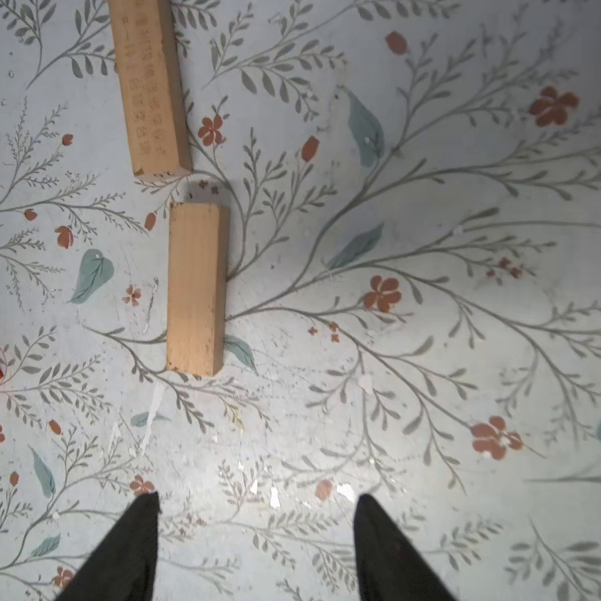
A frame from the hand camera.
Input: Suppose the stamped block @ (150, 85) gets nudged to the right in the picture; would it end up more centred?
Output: Yes.
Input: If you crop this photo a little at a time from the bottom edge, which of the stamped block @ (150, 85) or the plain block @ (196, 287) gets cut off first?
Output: The plain block.
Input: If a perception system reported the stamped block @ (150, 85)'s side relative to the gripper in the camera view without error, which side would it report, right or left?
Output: Left.
